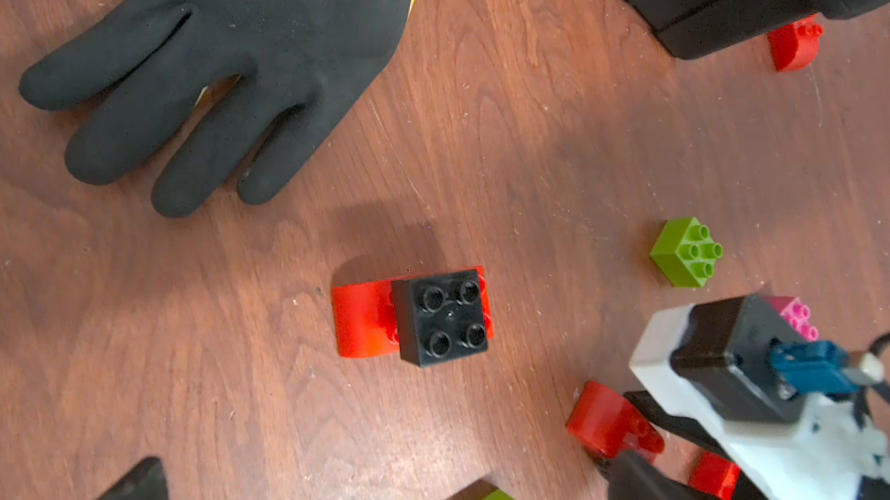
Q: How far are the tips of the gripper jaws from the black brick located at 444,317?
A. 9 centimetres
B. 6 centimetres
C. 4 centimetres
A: A. 9 centimetres
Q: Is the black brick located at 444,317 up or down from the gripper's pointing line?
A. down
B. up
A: A. down
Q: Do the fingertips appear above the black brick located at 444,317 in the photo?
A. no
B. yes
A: A. no
